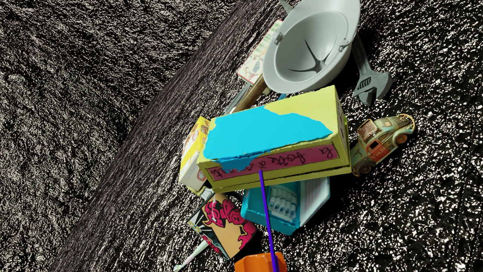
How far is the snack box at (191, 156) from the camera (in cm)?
98.6
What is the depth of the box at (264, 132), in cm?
54.1
